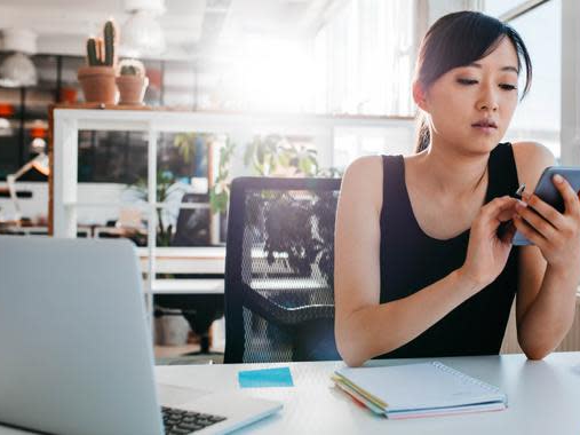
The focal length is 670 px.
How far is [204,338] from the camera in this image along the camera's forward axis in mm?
3712

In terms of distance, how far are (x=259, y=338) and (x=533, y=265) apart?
0.64m

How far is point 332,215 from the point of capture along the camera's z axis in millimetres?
1647

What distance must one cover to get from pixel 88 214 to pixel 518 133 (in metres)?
7.52

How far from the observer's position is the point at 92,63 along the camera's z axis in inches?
122

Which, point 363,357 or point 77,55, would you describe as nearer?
point 363,357

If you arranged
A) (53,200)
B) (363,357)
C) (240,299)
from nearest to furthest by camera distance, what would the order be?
(363,357) < (240,299) < (53,200)

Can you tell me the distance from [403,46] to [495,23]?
9.98 feet

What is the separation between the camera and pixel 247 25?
335 inches

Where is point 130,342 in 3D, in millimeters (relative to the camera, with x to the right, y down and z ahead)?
(-152, 120, 649)

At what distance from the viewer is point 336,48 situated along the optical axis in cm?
669

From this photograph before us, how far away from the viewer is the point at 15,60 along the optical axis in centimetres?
932

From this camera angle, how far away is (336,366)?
1.11 m

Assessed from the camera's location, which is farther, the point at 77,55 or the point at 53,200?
the point at 77,55

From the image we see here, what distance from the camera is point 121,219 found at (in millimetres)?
3330

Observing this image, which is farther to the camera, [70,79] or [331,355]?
[70,79]

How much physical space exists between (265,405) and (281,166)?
7.80ft

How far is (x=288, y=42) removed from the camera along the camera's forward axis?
8.54m

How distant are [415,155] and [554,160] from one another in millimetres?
315

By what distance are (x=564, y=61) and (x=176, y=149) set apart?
26.4 ft

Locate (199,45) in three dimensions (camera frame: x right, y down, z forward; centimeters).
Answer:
(-125, -240, 937)

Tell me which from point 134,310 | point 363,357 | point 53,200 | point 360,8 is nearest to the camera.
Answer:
point 134,310

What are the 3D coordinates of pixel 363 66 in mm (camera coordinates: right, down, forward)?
(596, -1223, 5421)
